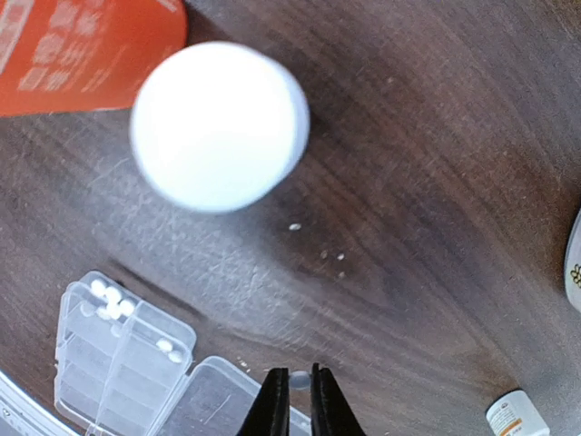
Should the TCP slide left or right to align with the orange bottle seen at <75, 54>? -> Left, judging by the image.
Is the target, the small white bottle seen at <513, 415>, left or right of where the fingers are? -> The answer is right.
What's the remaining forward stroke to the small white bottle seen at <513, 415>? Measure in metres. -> The small white bottle seen at <513, 415> is 0.009 m ahead.
